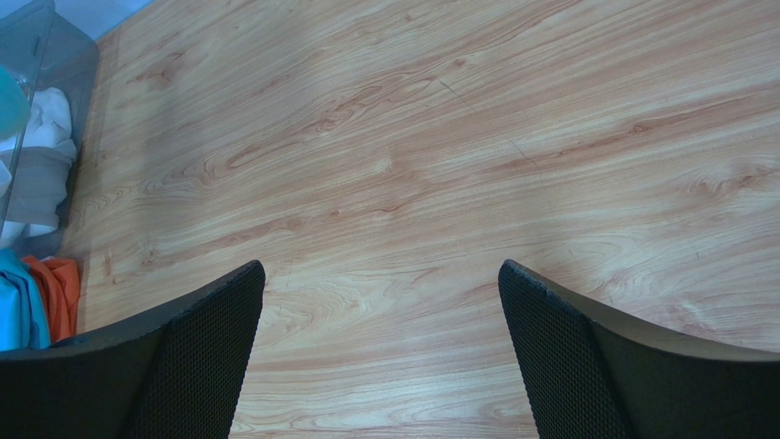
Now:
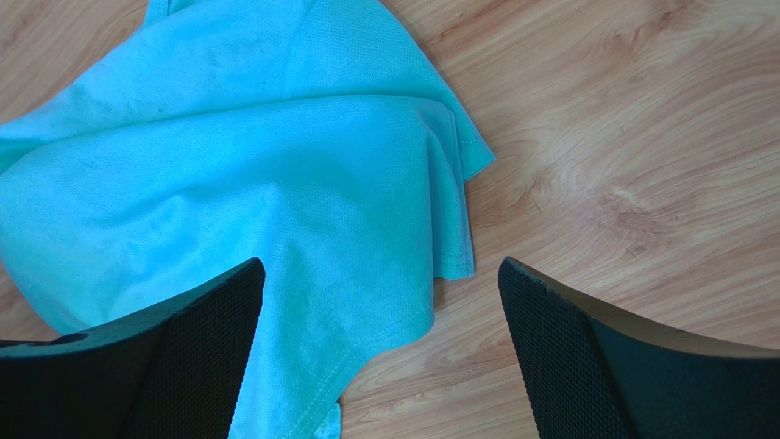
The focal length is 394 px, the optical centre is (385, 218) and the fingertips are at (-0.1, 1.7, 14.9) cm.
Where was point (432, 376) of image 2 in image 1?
[482, 424]
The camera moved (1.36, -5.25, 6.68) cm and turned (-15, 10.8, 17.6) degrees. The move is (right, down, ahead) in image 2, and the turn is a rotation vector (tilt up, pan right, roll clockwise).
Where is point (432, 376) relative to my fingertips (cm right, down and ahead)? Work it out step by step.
In image 1: (482, 424)
Lens distortion: small
With the camera's turn undone = (482, 424) rotated by (15, -10.8, -17.6) degrees = (438, 280)
Parallax in y = 280 − 376 = -96 px
Pixels from centre = 280 − 218 = 62 px
Depth = (focal length × move down − pixels from centre × move ahead) / parallax = (394 × (-5.25) − 62 × 6.68) / (-96) = (-2068.5 − 414.16) / (-96) = -2482.66 / (-96) = 25.9 cm
Right of the camera = (x − centre x) × depth / focal length = (432 − 385) × 25.9 / 394 = 3.1 cm
Down from the camera = (y − centre y) × depth / focal length = (376 − 218) × 25.9 / 394 = 10.4 cm
Offset = (right, down, depth) − fingertips = (3.1, 10.4, 25.9) − (-0.1, 1.7, 14.9) = (3.2, 8.7, 11.0) cm
Between the fingers? no
